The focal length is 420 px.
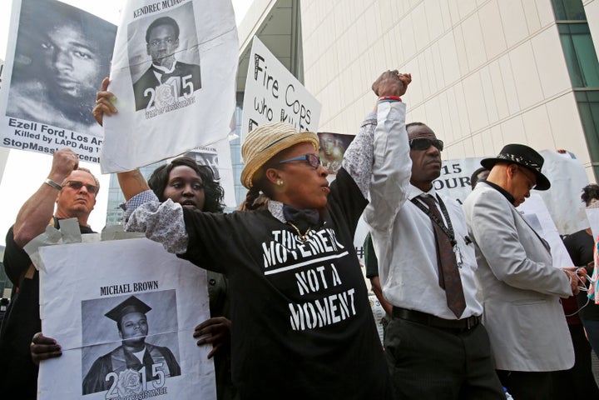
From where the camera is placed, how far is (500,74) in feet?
29.6

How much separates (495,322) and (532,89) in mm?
7526

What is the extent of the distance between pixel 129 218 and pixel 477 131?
30.7 feet

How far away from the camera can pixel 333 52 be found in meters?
16.5

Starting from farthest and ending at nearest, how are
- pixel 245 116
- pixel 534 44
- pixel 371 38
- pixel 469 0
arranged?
pixel 371 38 → pixel 469 0 → pixel 534 44 → pixel 245 116

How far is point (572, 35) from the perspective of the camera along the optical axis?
8008mm

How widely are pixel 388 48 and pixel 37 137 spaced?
38.6 ft

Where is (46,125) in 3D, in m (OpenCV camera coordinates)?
(-1.68, -0.49, 2.80)

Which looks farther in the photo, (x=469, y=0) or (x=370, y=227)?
(x=469, y=0)

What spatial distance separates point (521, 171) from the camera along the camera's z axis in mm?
2689

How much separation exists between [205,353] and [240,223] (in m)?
0.52

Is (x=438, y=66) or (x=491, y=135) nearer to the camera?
(x=491, y=135)

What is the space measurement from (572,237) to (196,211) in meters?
4.05

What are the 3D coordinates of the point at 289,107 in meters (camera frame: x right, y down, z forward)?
(-0.09, -0.82, 3.73)

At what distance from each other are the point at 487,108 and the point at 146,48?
888 centimetres

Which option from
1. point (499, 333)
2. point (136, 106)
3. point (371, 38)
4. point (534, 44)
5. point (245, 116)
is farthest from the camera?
point (371, 38)

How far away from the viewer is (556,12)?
8.14 m

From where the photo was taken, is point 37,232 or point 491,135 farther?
point 491,135

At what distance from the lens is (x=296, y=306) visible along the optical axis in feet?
4.75

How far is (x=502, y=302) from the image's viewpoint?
7.63 feet

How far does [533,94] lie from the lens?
8258 mm

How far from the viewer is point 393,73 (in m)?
2.01

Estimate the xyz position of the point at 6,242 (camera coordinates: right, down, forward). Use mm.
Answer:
(-1393, 203, 2006)
